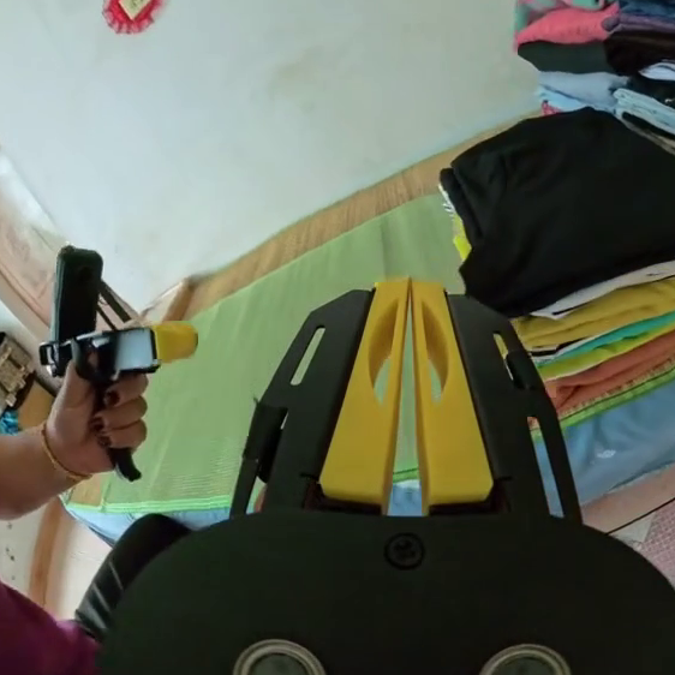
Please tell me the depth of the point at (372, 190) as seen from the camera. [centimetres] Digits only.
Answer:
148.1
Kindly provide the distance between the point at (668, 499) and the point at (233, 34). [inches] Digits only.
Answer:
95.9
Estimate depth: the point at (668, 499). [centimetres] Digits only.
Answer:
64.8
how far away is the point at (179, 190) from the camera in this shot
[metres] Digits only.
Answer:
1.719
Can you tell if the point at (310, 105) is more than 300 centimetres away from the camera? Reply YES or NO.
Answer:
NO
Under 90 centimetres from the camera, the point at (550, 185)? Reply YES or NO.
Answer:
YES
